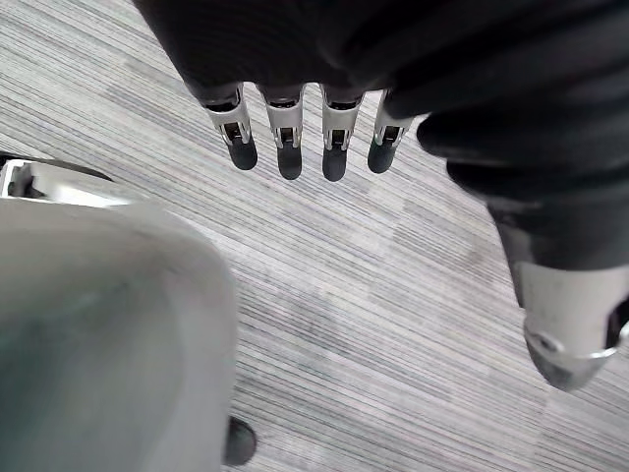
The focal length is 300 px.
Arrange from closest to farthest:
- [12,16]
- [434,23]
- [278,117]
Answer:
[434,23]
[278,117]
[12,16]

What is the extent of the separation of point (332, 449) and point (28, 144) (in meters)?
0.72

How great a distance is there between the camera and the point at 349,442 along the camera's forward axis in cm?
51.1

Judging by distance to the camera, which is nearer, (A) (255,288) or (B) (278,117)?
(B) (278,117)

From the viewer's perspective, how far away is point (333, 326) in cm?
54.5

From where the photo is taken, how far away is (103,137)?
0.52 metres

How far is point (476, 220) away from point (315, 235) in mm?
332

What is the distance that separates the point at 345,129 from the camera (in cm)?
14.8

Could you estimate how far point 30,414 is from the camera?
14.4 cm

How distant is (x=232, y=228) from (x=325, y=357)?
28.7cm

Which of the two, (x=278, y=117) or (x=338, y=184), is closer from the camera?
(x=278, y=117)

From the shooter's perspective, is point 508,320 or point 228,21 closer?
point 228,21

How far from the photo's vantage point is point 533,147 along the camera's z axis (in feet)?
0.19

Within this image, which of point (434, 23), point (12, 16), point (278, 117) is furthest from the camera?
point (12, 16)

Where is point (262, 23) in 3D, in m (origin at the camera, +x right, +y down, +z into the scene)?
(-0.013, -0.048, 0.065)

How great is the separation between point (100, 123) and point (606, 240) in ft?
2.21

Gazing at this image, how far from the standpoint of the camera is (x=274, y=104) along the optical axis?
0.420 ft

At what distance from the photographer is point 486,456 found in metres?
0.54

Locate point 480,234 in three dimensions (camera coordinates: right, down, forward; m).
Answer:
(0.318, -0.021, 0.608)

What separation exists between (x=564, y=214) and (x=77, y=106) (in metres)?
0.70

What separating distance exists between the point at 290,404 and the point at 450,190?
511mm

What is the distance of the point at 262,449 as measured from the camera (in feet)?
1.61

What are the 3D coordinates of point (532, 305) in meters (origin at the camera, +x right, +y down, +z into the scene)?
(0.063, 0.018, 0.090)
